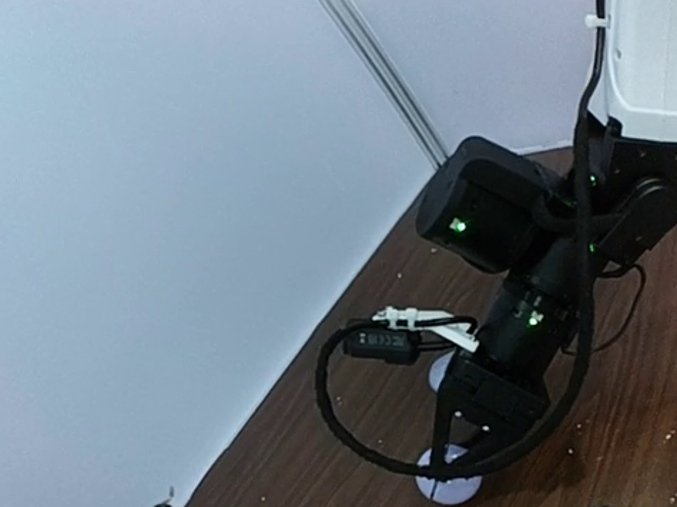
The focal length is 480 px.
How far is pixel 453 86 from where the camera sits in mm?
769

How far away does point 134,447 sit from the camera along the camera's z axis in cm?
54.5

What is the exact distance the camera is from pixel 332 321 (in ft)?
2.21

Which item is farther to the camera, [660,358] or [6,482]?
[6,482]

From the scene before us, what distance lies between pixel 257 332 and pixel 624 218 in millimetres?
528

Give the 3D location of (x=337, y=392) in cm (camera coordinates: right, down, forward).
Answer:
(-0.3, 16.1, 54.2)

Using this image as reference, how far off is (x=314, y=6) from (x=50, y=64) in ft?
1.45

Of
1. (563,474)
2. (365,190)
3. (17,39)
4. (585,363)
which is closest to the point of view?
(585,363)

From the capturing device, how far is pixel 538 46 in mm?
616

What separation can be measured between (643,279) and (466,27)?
0.48m

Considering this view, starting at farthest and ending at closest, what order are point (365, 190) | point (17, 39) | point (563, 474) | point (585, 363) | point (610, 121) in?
point (365, 190)
point (17, 39)
point (563, 474)
point (585, 363)
point (610, 121)

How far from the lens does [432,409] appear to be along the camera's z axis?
1.409ft

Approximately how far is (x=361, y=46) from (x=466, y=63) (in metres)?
0.19

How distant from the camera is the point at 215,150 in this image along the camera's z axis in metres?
0.65

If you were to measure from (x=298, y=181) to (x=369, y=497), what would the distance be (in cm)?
47.2

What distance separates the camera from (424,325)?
0.32 meters

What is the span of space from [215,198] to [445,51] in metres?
0.43

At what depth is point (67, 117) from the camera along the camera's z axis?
525mm

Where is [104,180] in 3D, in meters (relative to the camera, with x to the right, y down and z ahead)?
(-0.294, -0.095, 0.553)

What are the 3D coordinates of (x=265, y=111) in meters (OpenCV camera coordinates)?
(-0.110, -0.212, 0.693)

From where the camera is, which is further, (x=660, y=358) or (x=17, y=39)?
(x=17, y=39)

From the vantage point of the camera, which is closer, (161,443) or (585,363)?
(585,363)

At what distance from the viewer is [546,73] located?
639 mm
